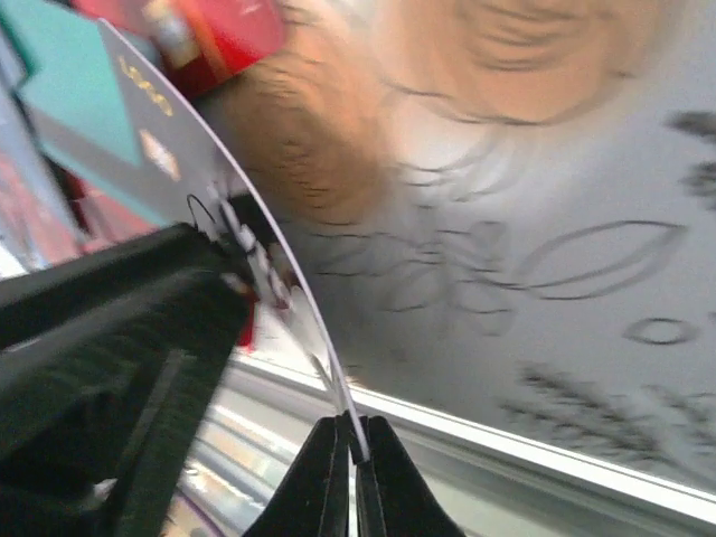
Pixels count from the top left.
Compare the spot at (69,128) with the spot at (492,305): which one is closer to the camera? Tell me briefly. The spot at (492,305), by the look of it.
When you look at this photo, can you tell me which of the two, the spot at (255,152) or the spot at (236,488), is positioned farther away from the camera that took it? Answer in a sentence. That would be the spot at (236,488).
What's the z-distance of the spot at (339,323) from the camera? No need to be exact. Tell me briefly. About 4 inches.
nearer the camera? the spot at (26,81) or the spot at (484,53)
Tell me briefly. The spot at (484,53).
